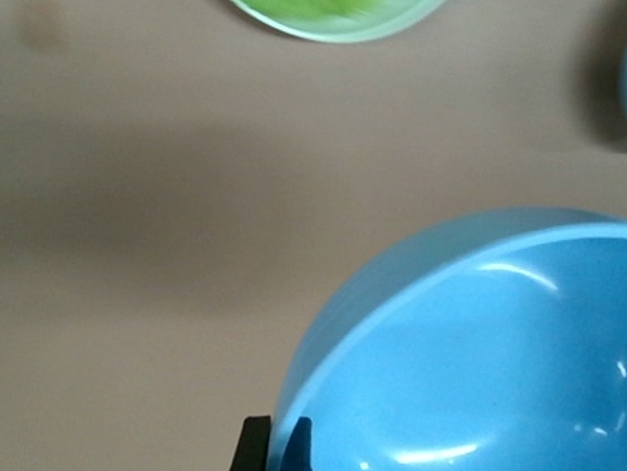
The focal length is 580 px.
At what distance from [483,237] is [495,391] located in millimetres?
79

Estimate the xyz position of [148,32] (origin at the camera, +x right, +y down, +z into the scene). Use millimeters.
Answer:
(-104, -128, 360)

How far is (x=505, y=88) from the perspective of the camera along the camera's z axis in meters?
0.426

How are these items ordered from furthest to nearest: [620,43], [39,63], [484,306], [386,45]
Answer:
1. [620,43]
2. [386,45]
3. [39,63]
4. [484,306]

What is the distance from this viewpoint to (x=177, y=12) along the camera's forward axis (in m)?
0.360

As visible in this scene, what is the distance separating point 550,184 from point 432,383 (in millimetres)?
334

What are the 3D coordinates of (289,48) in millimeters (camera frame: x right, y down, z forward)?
(-16, -124, 383)

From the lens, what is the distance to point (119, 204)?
0.396 m

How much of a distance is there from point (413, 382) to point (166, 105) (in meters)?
0.270

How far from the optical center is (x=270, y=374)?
0.473 m

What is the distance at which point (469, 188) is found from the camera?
450mm

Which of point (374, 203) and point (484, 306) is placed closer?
point (484, 306)

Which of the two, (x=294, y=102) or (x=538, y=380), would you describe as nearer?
(x=538, y=380)

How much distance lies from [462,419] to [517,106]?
1.025 feet

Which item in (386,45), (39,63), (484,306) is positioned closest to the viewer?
(484,306)

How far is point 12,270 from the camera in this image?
396 mm

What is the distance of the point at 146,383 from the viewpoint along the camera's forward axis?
452 mm

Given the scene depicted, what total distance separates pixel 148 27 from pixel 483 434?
30.5 cm

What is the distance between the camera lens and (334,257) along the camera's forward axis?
446 mm

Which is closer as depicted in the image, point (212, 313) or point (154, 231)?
point (154, 231)

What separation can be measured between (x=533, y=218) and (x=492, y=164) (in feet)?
1.088

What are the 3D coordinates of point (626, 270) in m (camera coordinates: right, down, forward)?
(0.086, 0.010, 0.157)

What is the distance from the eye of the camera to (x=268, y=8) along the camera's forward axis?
1.126 ft
